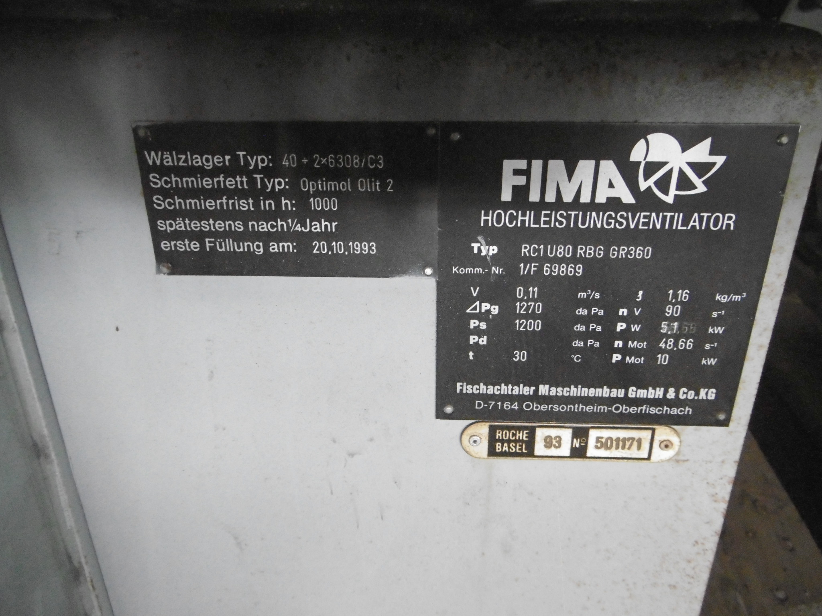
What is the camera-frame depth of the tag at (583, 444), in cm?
26.8
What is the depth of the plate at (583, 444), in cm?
26.8
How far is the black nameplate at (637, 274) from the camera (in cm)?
24.0
